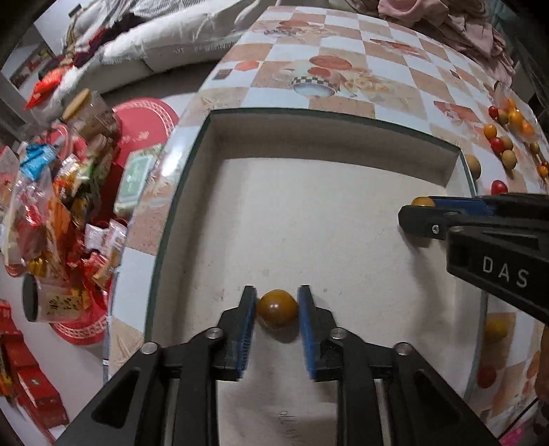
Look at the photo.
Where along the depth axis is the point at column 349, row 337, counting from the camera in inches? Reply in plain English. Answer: In camera coordinates, the point at column 349, row 337 has a depth of 2.8 in.
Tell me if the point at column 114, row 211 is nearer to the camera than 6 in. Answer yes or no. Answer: No.
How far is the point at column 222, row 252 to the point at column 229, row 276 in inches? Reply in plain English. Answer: Between the point at column 222, row 252 and the point at column 229, row 276, the distance is 0.7 in.
